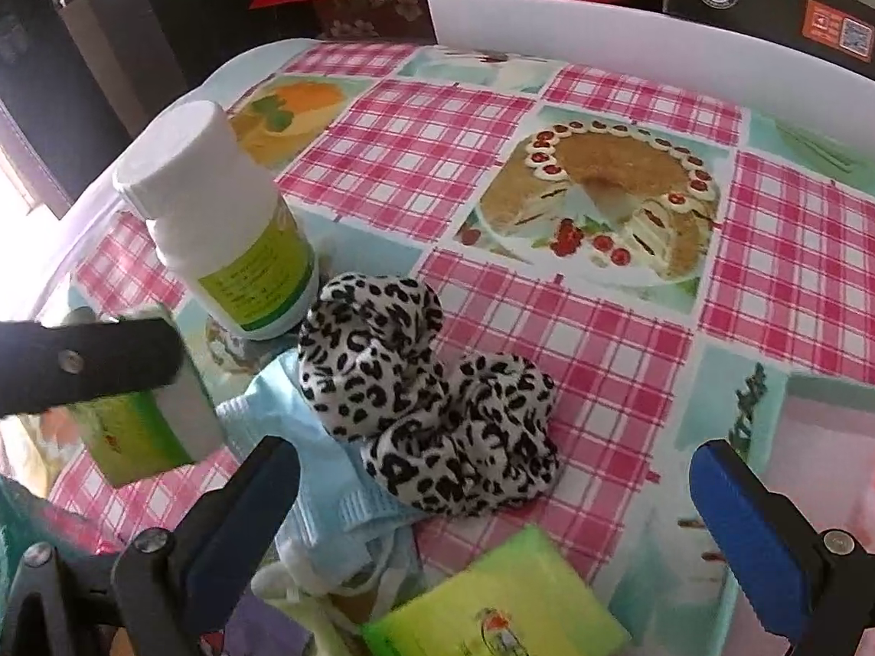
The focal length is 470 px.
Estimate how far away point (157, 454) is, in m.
0.10
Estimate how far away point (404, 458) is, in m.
0.12
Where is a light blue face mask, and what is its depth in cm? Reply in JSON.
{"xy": [315, 468], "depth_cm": 14.3}
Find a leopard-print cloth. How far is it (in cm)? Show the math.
Position in the image: (429, 399)
Endpoints: (308, 315), (545, 491)
Size in pixels = √((545 − 308)² + (491 − 315)²) = 295 px
Actual size ≈ 9.4 cm
Depth = focal length × actual size ÷ size in pixels = 470 × 9.4 ÷ 295 = 15.0 cm
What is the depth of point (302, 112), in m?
0.31
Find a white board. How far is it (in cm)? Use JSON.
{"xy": [667, 47], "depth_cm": 29.1}
